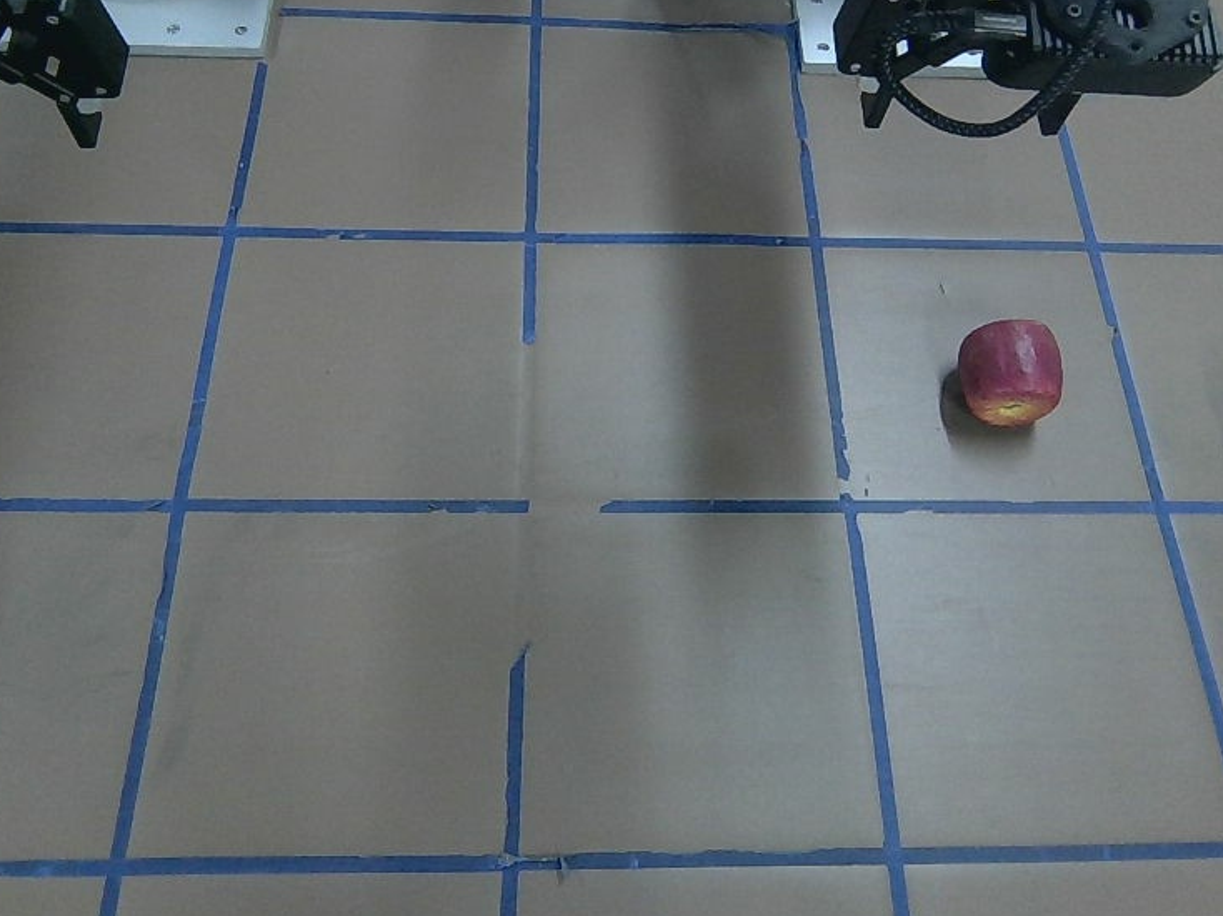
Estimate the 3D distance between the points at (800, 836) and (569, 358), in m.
0.381
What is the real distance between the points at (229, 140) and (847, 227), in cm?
53.9
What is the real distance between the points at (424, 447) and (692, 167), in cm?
34.7
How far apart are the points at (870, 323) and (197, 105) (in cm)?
61.5
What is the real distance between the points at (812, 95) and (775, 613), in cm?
48.2
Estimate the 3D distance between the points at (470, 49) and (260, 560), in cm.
50.5
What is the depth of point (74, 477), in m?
0.848
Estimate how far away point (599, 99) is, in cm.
104.7
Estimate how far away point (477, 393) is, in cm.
89.9
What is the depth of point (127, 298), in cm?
92.5
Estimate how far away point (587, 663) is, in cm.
79.8
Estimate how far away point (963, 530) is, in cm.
86.0
